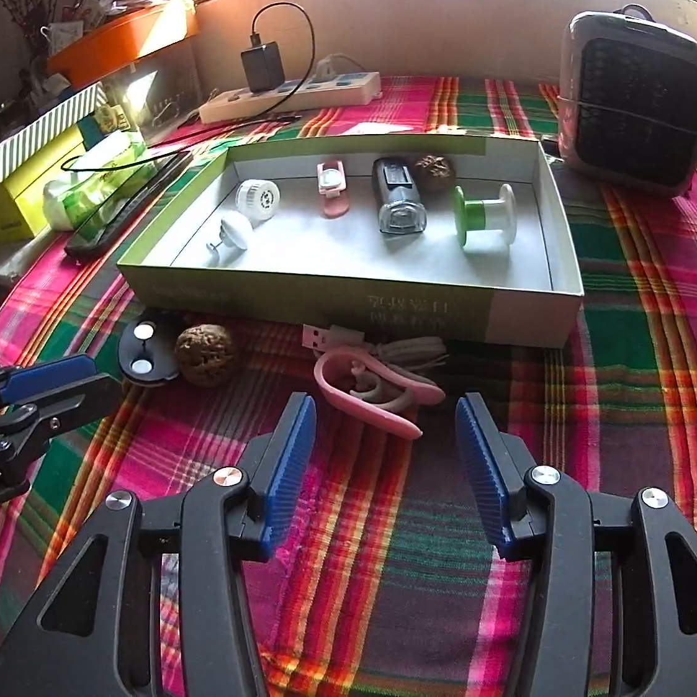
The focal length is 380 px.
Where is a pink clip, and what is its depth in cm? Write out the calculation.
Pixel: (341, 362)
Endpoints: (362, 420), (387, 365)
Apparent size = √((387 − 362)² + (420 − 365)²) = 60 px
Actual size ≈ 2.3 cm
Depth = focal length × actual size / apparent size = 380 × 2.3 / 60 = 14.6 cm
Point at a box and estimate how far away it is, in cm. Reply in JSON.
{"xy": [324, 289], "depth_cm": 15.9}
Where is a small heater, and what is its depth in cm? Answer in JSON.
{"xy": [634, 101], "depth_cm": 18.8}
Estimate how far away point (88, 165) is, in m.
0.309
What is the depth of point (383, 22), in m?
0.448
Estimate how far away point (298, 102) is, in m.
0.416
